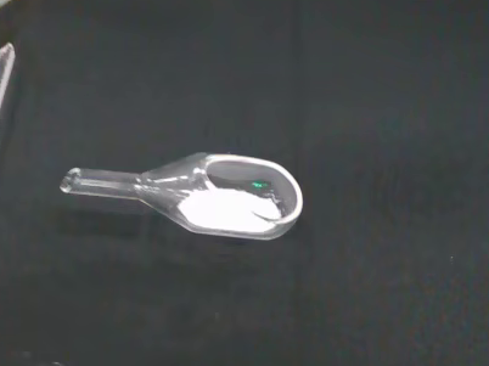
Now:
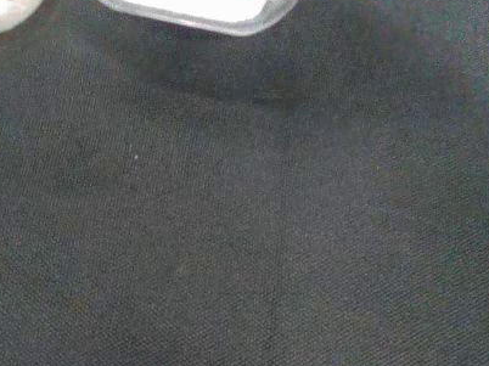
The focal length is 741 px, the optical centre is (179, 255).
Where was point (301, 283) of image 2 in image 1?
out of view
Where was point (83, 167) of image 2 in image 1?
[189, 319]
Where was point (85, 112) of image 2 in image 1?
[186, 288]
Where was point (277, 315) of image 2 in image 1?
out of view
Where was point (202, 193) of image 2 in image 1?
[258, 328]
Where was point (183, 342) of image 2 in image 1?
out of view
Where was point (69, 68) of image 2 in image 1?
[174, 263]
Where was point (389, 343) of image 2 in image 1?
out of view
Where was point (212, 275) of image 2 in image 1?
out of view
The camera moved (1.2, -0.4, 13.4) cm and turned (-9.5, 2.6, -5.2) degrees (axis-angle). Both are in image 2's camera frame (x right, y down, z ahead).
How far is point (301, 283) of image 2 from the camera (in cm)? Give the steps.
Match in image 1: out of view, so can't triangulate
Depth by eye ≈ 16.8 cm
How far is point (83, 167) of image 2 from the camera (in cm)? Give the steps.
Match in image 1: (189, 319)
Lens distortion: small
With the camera's turn undone = (189, 319) rotated by (9.5, -2.6, 5.2) degrees = (155, 195)
Disparity in x = 155 - 83 = 72 px
Pixels from centre = 155 - 179 = -24 px
Depth = (focal length · move right - pixels from centre · move ahead) / disparity = (741 · 1.2 - (-24) · 13.4) / 72 = (889.2 - (-321.6)) / 72 = 1210.8 / 72 = 16.8 cm
